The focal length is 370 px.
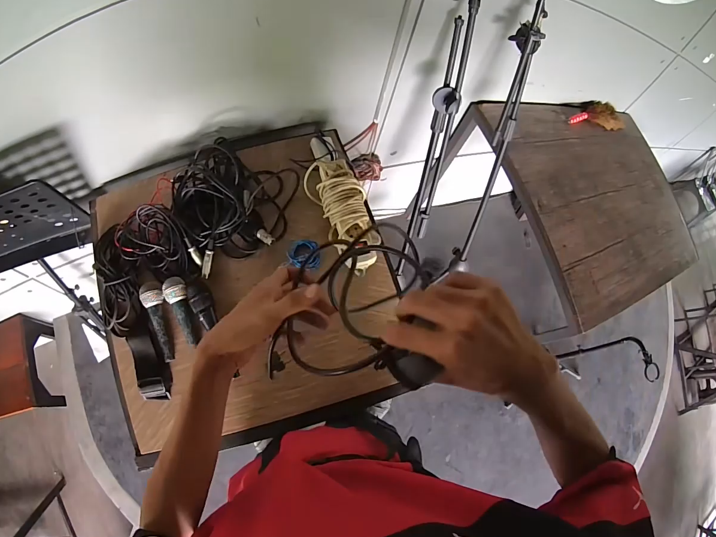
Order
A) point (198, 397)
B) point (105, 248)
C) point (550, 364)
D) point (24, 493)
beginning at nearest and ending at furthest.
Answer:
point (550, 364)
point (198, 397)
point (105, 248)
point (24, 493)

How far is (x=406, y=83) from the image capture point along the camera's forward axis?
82.9cm

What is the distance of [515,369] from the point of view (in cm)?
25.9

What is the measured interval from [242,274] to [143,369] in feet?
0.89

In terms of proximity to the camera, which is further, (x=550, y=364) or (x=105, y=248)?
(x=105, y=248)

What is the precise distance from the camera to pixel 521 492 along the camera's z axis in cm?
142.4

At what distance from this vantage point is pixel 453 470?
1352 millimetres

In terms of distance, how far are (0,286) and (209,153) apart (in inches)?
35.40

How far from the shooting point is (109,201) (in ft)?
2.26

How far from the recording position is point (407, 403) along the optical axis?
138.8 cm

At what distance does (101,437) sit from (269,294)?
1.30m

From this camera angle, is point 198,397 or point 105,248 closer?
point 198,397

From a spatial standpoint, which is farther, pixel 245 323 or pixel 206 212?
pixel 206 212

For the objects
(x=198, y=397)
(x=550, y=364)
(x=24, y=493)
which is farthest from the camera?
(x=24, y=493)

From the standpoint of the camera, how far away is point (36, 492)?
1029 mm

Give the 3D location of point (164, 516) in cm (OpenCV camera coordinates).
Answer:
(-18.9, 24.6, 26.8)

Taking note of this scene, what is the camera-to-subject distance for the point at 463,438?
53.65 inches

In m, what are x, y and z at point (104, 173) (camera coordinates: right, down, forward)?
(-0.564, -0.240, 0.677)

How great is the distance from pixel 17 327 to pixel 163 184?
3.307ft

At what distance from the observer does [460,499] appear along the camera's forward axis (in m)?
0.28

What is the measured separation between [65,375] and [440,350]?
1.58m

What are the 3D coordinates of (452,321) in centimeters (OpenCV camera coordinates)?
(6.9, 3.7, 25.9)

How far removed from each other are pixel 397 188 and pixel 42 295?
5.043ft
